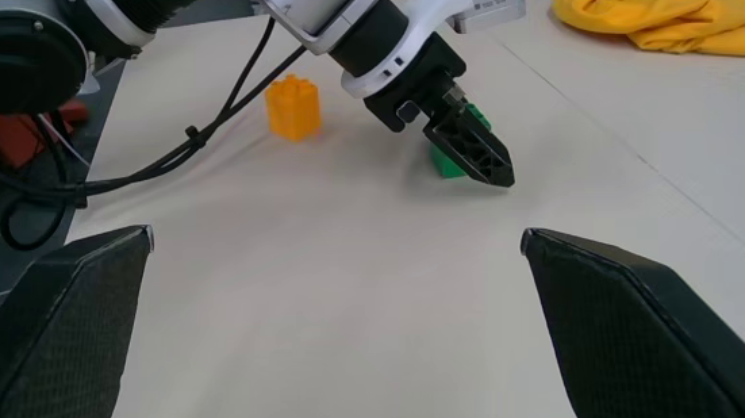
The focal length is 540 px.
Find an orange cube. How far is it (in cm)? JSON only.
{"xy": [292, 104], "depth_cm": 40.2}
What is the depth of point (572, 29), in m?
0.567
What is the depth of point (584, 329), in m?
0.081
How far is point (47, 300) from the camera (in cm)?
6.6
